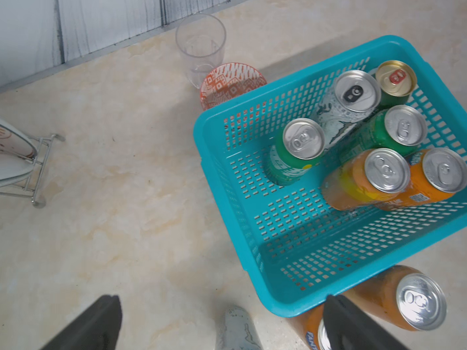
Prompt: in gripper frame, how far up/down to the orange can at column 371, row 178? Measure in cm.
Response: Down 3.6 cm.

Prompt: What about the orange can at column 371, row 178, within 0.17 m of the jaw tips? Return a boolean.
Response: False

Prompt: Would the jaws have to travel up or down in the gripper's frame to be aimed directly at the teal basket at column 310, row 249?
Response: Down.

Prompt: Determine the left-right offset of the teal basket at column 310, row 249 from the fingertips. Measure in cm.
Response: Right 15.1 cm.

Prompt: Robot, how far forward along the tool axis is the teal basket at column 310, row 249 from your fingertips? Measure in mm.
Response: 199 mm.

